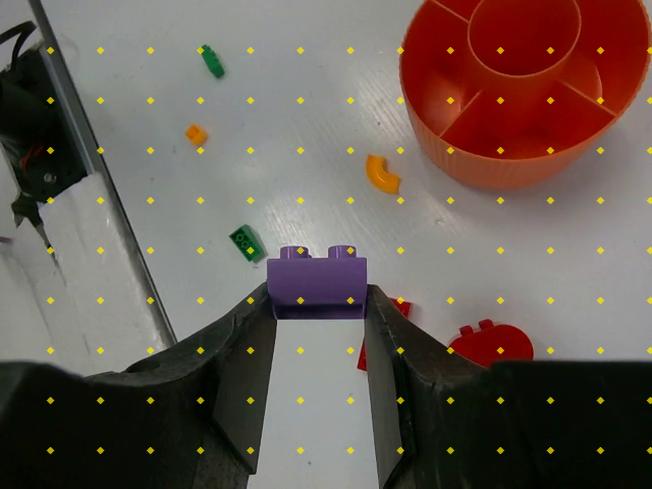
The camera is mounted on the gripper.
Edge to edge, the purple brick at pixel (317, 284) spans 31 mm.
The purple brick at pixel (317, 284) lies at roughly 126 mm from the camera.
